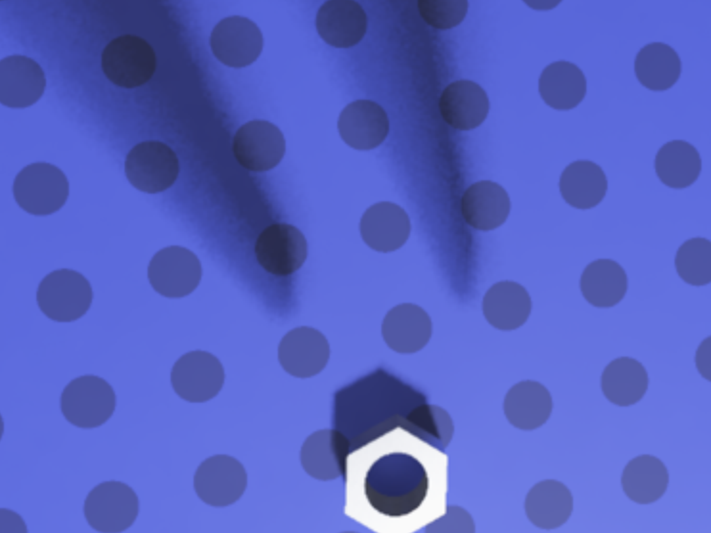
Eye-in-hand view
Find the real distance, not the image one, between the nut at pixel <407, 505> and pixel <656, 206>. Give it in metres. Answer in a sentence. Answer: From the nut at pixel <407, 505> to pixel <656, 206> it is 0.082 m.
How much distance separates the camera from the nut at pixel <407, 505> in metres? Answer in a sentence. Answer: The nut at pixel <407, 505> appears at a camera distance of 0.140 m.
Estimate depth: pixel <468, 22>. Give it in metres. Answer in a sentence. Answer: The depth at pixel <468, 22> is 0.139 m.
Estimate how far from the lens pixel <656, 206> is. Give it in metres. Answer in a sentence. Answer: Pixel <656, 206> lies at roughly 0.141 m from the camera.
